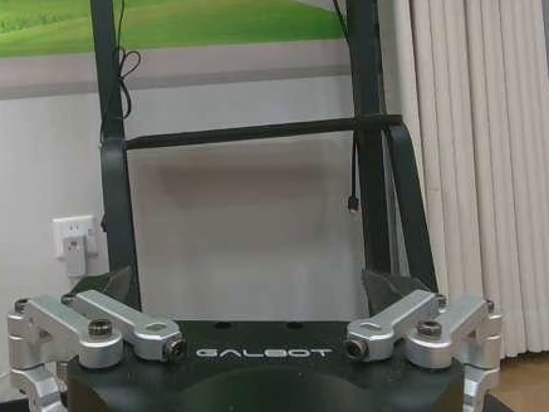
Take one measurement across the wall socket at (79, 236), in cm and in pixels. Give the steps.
Actual span ≈ 8.4 cm
Opposite edges: (54, 239), (95, 235)
Span in the image = √((95 − 54)² + (239 − 235)²) = 41 px
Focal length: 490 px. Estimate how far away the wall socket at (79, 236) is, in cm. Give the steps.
Depth = focal length × actual span / span in the image = 490 × 8.4 / 41 = 100.4 cm
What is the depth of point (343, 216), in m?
1.156
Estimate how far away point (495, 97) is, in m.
1.050
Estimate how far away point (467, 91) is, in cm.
103.9
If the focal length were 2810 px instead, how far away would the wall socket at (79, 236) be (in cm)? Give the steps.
Depth = focal length × actual span / span in the image = 2810 × 8.4 / 41 = 575.7 cm
